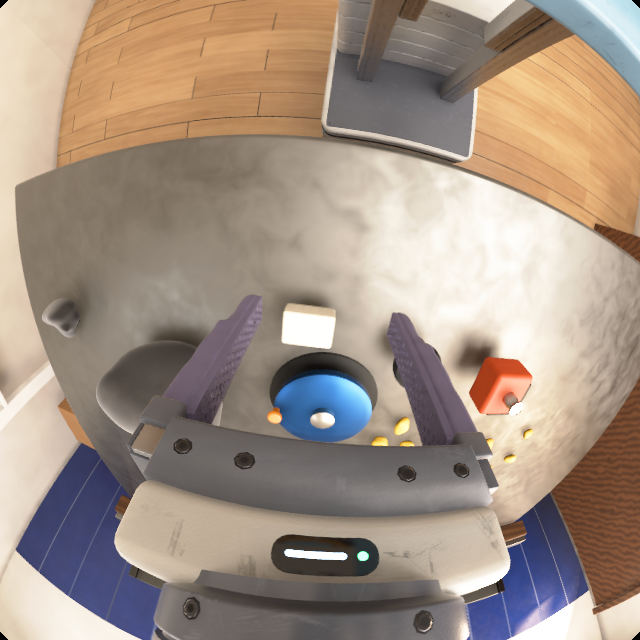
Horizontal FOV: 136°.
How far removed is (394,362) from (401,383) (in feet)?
0.113

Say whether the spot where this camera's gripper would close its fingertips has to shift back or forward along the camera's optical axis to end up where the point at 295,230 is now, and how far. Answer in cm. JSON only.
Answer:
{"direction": "forward", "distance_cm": 18.5}

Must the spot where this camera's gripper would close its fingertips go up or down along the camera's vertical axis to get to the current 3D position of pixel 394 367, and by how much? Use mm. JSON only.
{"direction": "down", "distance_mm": 72}

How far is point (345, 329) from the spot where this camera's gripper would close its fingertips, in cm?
25.1

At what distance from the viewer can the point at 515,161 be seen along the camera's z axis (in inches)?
35.04

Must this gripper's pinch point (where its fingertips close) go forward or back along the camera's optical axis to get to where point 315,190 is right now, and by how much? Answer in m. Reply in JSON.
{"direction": "forward", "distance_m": 0.160}

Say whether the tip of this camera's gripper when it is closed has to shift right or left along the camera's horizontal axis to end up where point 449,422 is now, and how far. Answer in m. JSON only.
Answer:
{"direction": "right", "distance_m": 0.041}

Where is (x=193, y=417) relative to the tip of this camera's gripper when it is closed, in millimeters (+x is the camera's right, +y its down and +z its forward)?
(-44, 33, -93)

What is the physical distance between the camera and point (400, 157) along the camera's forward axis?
0.301 m

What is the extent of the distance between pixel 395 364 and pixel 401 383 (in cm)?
3.3

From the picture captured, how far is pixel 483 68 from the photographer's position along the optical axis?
14.85 inches

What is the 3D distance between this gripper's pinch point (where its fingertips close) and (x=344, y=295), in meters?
0.228

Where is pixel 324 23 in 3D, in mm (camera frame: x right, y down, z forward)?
(20, -1307, 665)

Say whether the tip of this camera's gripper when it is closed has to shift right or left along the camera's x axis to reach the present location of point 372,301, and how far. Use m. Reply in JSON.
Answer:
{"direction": "right", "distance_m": 0.074}

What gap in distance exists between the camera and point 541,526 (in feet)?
3.638

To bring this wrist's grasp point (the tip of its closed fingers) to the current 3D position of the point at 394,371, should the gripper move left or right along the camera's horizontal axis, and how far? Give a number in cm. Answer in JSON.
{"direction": "right", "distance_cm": 10.6}

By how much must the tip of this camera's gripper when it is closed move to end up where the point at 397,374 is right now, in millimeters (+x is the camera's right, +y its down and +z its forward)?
(109, 82, 209)

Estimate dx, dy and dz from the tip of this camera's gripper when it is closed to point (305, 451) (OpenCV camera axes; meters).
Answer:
(-0.007, 0.033, -0.111)

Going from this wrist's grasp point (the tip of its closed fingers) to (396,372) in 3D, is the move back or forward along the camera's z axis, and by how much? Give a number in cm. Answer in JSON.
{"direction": "forward", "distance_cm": 20.8}
